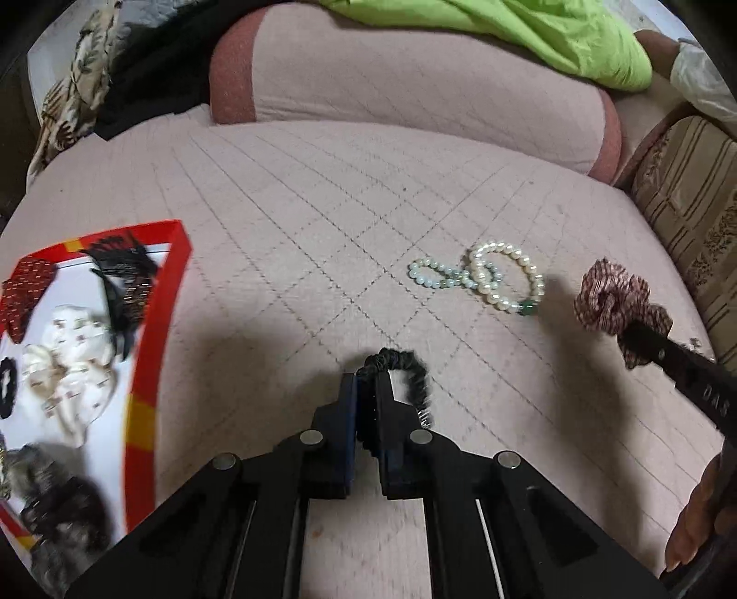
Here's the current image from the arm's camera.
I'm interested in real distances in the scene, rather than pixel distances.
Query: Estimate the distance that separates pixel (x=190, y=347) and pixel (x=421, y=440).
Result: Straight line: 140 millimetres.
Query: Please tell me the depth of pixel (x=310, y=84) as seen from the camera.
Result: Its depth is about 307 millimetres.
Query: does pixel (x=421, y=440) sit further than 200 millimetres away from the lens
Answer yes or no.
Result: No.
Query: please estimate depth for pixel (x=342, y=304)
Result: Somewhere near 173 millimetres.
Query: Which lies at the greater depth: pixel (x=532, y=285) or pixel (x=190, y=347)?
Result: Pixel (x=532, y=285) is further away.
